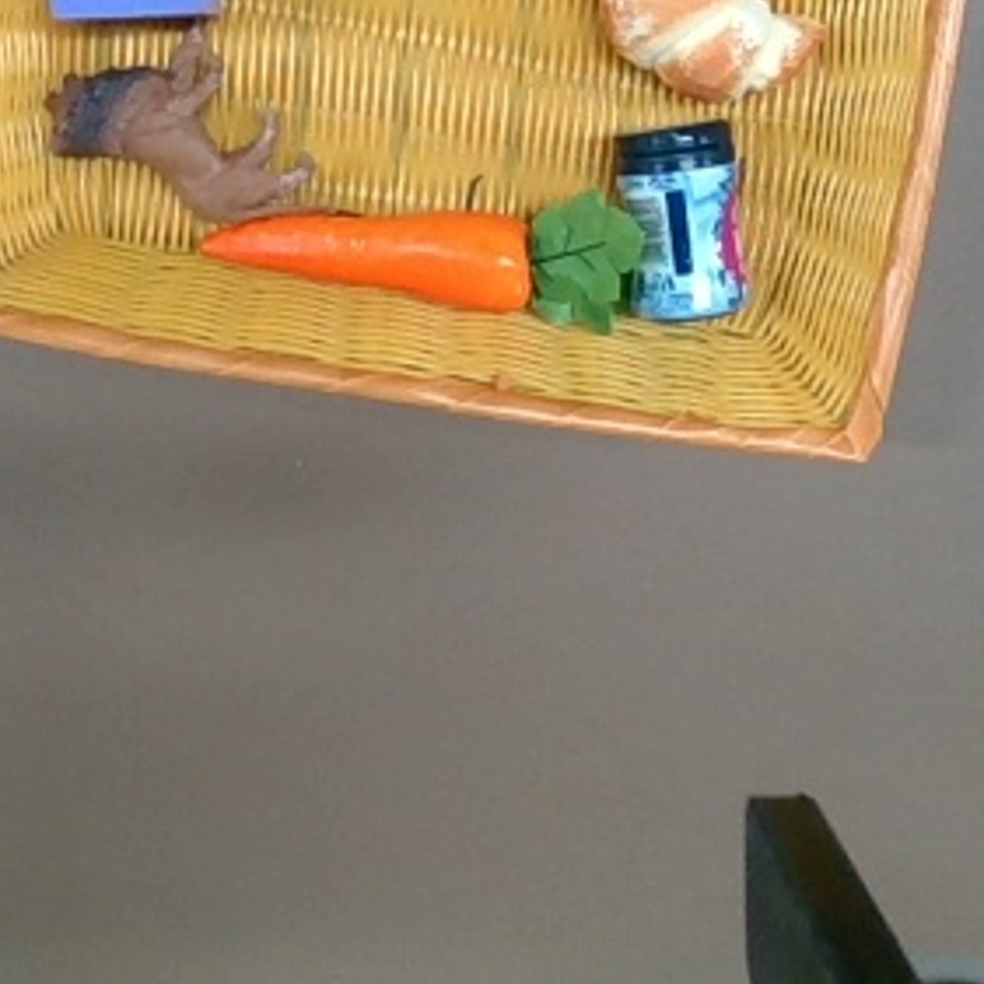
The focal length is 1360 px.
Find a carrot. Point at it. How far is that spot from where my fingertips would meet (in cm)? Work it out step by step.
Where the fingertips would meet: at (353, 821), depth ≈ 16.4 cm
Carrot: at (460, 260), depth ≈ 55.5 cm
Forward = object depth − fingertip depth = 55.5 − 16.4 = 39.1 cm
Right of the fingertips ≈ 1.8 cm
Down from the fingertips ≈ -8.7 cm
Total distance = √(forward² + right² + down²) = √(39.1² + 1.8² + (-8.7)²) = 40.1 cm
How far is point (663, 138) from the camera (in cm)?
54.4
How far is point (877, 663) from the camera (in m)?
0.61
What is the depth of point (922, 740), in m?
0.62
